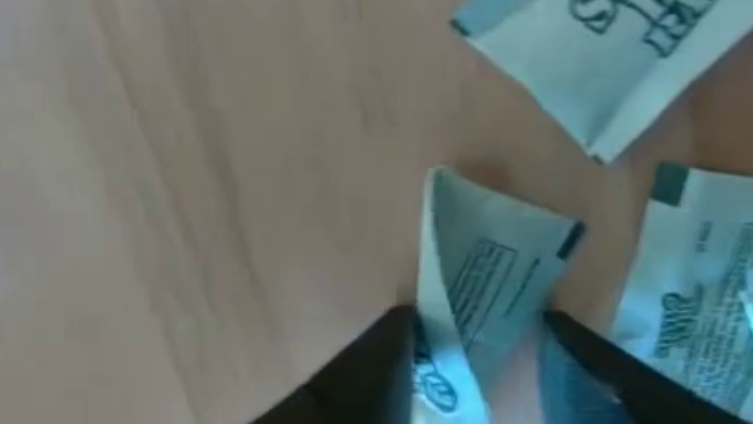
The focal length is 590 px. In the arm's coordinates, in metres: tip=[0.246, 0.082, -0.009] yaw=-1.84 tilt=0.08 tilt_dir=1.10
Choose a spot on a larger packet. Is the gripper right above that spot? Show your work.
Larger packet: pixel (496, 242)
Spot straight below the gripper: (485, 342)
Gap right in the picture ≈ 0.002 m
Gap up in the picture ≈ 0.020 m
Picture right, in the arm's axes = (cos(yaw), sin(yaw)) = (cos(-1.84), sin(-1.84)) = (-0.266, -0.964)
Picture up, in the arm's axes = (-sin(yaw), cos(yaw)) = (0.964, -0.266)
Move = gap right · picture right + gap up · picture up = 0.002 · (-0.266, -0.964) + 0.020 · (0.964, -0.266) = (0.019, -0.007) m
Goal = tip + move = (0.246, 0.082) + (0.019, -0.007) = (0.265, 0.075) m
Distance to move = √(0.019² + (-0.007)²) = 0.02025 m
Lined up (within 0.02 m)? 0.02025 ≥ 0.02, so no
